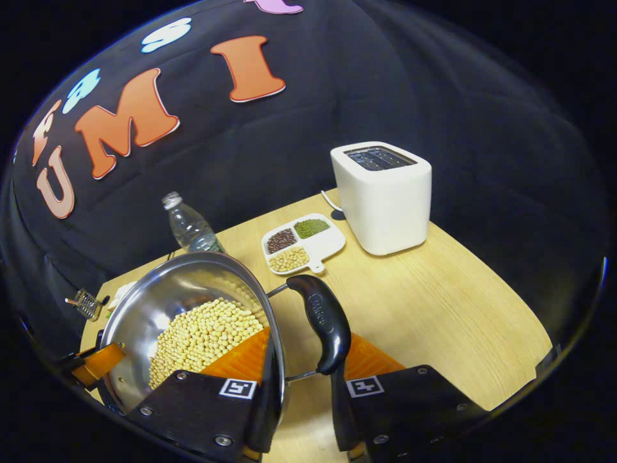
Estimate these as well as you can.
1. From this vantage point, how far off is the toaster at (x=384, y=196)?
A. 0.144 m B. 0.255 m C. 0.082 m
B
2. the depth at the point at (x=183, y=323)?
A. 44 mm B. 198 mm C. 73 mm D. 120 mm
B
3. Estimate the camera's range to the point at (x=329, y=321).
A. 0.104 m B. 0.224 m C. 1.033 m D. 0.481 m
A
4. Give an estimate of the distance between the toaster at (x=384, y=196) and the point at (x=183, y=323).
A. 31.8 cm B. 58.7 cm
A
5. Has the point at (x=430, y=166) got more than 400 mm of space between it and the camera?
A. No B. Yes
A
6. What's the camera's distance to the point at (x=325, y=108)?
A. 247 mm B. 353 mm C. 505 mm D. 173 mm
C
